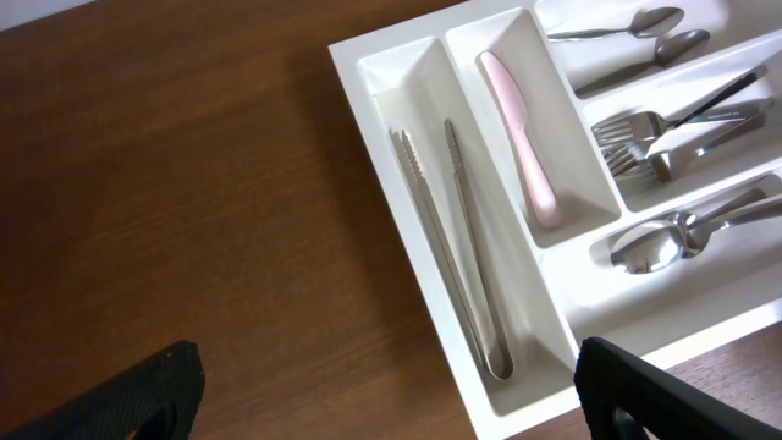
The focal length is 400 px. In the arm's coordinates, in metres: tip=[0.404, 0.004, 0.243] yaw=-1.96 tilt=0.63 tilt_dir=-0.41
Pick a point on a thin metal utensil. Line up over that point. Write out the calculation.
Thin metal utensil: at (486, 331)
Going straight down, the gripper lands at: (386, 309)
Error right in the picture ≈ 0.087 m
Error up in the picture ≈ -0.019 m
Picture right, in the arm's axes = (cos(yaw), sin(yaw)) = (cos(-1.96), sin(-1.96)) = (-0.379, -0.925)
Picture up, in the arm's axes = (-sin(yaw), cos(yaw)) = (0.925, -0.379)
Move = error right × picture right + error up × picture up = 0.087 × (-0.379, -0.925) + (-0.019) × (0.925, -0.379) = (-0.051, -0.073) m
New position = tip + move = (0.404, 0.004) + (-0.051, -0.073) = (0.353, -0.069) m
Length of the move = √((-0.051)² + (-0.073)²) = 0.089 m
Lined up to begin with (within 0.02 m)? 0.089 ≥ 0.02, so no
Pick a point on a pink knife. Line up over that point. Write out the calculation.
Pink knife: at (506, 89)
Going straight down, the gripper lands at: (386, 309)
Error right in the picture ≈ 0.111 m
Error up in the picture ≈ 0.202 m
Picture right, in the arm's axes = (cos(yaw), sin(yaw)) = (cos(-1.96), sin(-1.96)) = (-0.379, -0.925)
Picture up, in the arm's axes = (-sin(yaw), cos(yaw)) = (0.925, -0.379)
Move = error right × picture right + error up × picture up = 0.111 × (-0.379, -0.925) + 0.202 × (0.925, -0.379) = (0.145, -0.179) m
New position = tip + move = (0.404, 0.004) + (0.145, -0.179) = (0.549, -0.175) m
Length of the move = √(0.145² + (-0.179)²) = 0.230 m
Lined up to begin with (within 0.02 m)? 0.230 ≥ 0.02, so no
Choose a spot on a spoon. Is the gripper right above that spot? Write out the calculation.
Spoon: at (657, 20)
Going straight down, the gripper lands at: (386, 309)
Error right in the picture ≈ 0.261 m
Error up in the picture ≈ 0.277 m
Picture right, in the arm's axes = (cos(yaw), sin(yaw)) = (cos(-1.96), sin(-1.96)) = (-0.379, -0.925)
Picture up, in the arm's axes = (-sin(yaw), cos(yaw)) = (0.925, -0.379)
Move = error right × picture right + error up × picture up = 0.261 × (-0.379, -0.925) + 0.277 × (0.925, -0.379) = (0.157, -0.346) m
New position = tip + move = (0.404, 0.004) + (0.157, -0.346) = (0.561, -0.342) m
Length of the move = √(0.157² + (-0.346)²) = 0.380 m
Lined up (within 0.02 m)? 0.380 ≥ 0.02, so no
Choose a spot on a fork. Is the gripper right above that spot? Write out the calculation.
Fork: at (644, 126)
Going straight down, the gripper lands at: (386, 309)
Error right in the picture ≈ 0.236 m
Error up in the picture ≈ 0.167 m
Picture right, in the arm's axes = (cos(yaw), sin(yaw)) = (cos(-1.96), sin(-1.96)) = (-0.379, -0.925)
Picture up, in the arm's axes = (-sin(yaw), cos(yaw)) = (0.925, -0.379)
Move = error right × picture right + error up × picture up = 0.236 × (-0.379, -0.925) + 0.167 × (0.925, -0.379) = (0.065, -0.282) m
New position = tip + move = (0.404, 0.004) + (0.065, -0.282) = (0.469, -0.278) m
Length of the move = √(0.065² + (-0.282)²) = 0.289 m
Lined up (within 0.02 m)? 0.289 ≥ 0.02, so no
